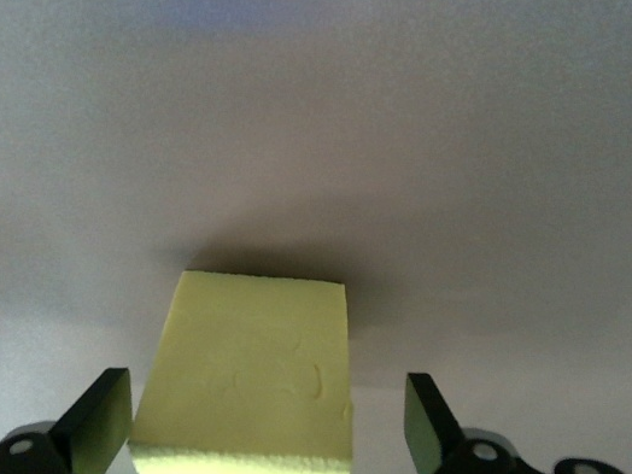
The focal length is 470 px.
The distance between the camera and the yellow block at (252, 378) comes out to 14 centimeters.
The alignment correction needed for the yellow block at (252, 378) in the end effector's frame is 0 centimeters to the left and 2 centimeters up.
